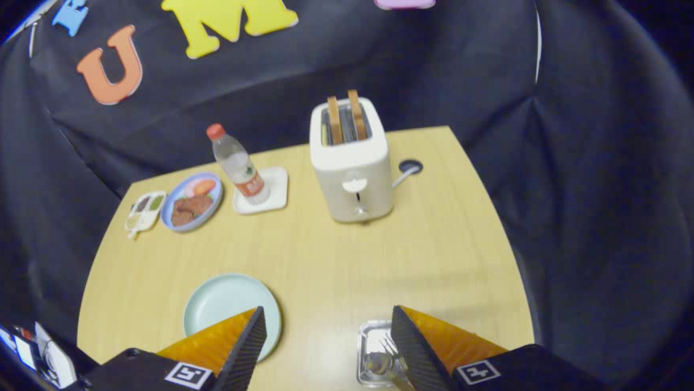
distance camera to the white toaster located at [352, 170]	38.4cm
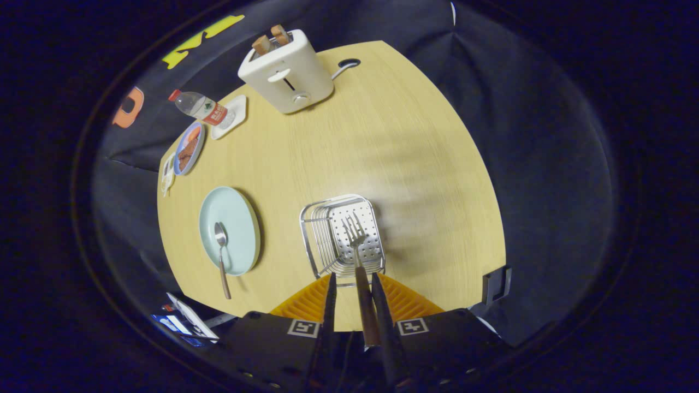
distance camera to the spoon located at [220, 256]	28.2cm
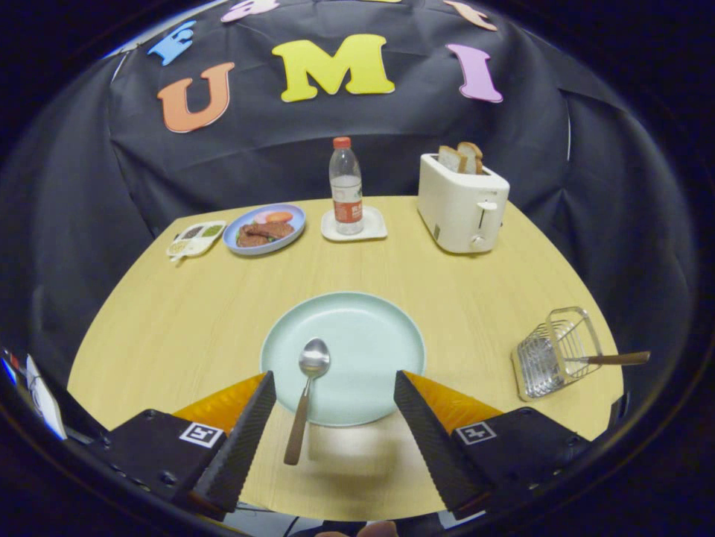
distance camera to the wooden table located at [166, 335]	30.3cm
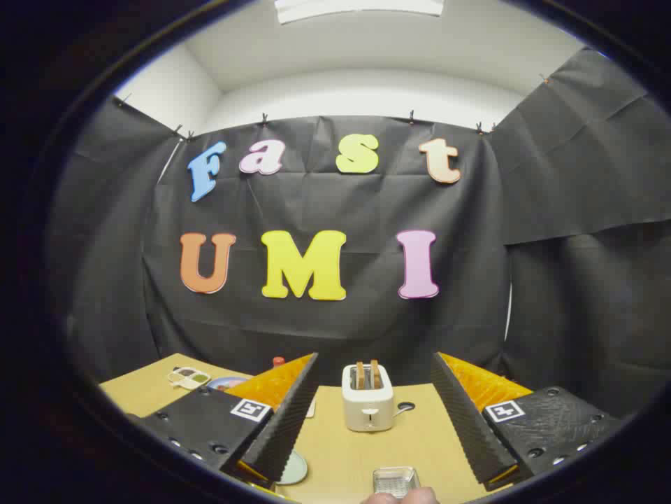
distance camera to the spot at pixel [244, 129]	98.3cm
